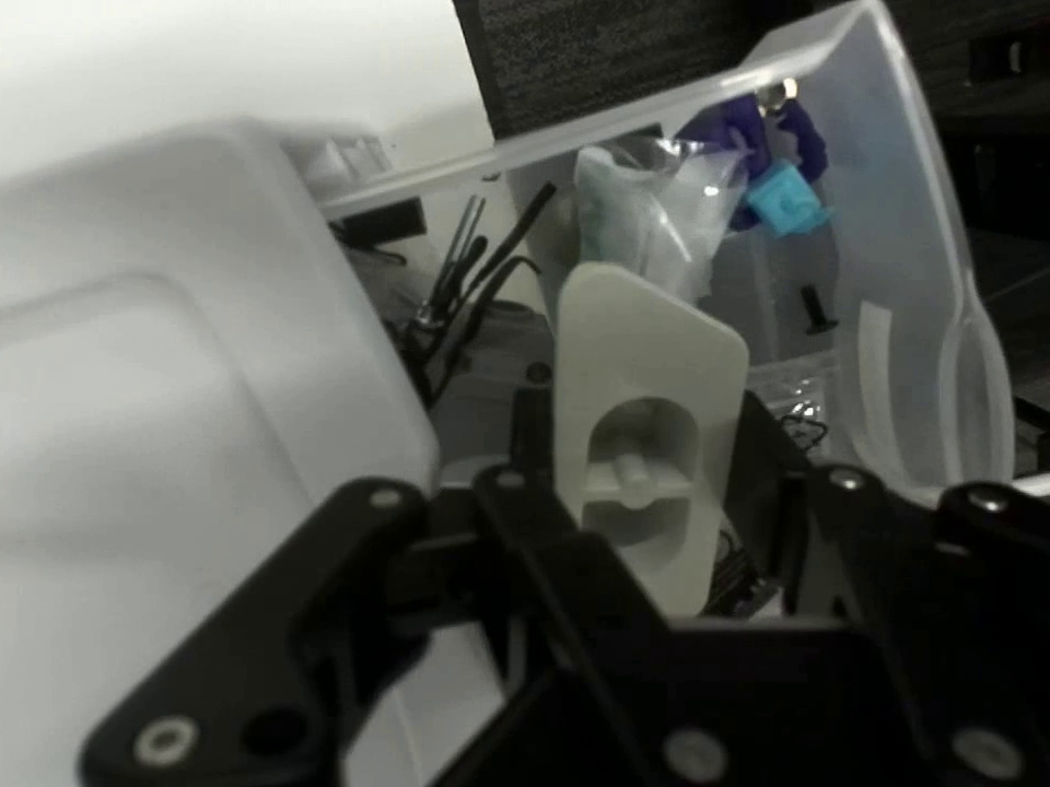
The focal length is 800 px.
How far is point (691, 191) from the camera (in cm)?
16.6
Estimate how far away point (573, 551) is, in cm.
10.0
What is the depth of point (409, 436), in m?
0.135
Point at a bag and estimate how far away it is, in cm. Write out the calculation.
Position in the image: (664, 218)
Edge pixels: (575, 176), (725, 232)
Size in pixels = sqrt((725 - 575)^2 + (232 - 176)^2) = 160 px
Real size: about 3.4 cm
Distance from the camera = focal length * real size / size in pixels = 800 * 3.4 / 160 = 17.0 cm
